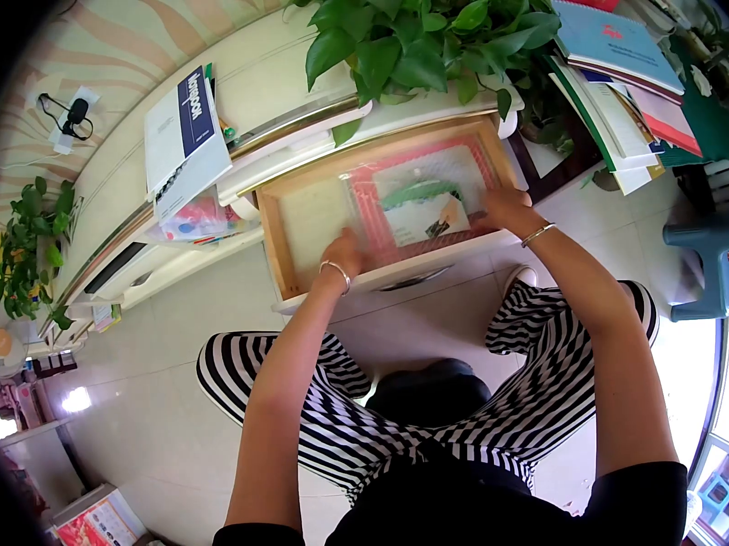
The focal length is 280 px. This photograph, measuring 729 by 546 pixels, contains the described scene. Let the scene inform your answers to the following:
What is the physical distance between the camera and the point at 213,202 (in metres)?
0.539

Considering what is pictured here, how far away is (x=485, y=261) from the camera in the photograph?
26.28 inches

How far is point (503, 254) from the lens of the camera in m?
0.671

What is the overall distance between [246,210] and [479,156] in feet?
1.604

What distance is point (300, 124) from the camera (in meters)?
0.320

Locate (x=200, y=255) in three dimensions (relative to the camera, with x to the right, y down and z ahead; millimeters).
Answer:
(-466, -52, 696)

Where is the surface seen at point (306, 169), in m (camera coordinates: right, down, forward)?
(-0.124, -0.216, 0.550)

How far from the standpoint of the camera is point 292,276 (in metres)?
0.566

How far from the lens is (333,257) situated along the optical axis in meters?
0.442

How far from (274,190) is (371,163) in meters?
0.218

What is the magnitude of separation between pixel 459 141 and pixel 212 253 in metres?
0.688

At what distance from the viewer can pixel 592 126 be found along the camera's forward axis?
23.7 cm

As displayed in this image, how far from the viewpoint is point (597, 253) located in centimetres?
61.8

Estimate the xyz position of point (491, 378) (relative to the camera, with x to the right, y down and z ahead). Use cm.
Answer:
(33.2, 28.2, 65.2)

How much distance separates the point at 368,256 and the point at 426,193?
164mm

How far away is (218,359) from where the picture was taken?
0.338 metres

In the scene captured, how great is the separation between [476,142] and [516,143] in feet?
0.418

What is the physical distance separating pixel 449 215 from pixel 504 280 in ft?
0.970
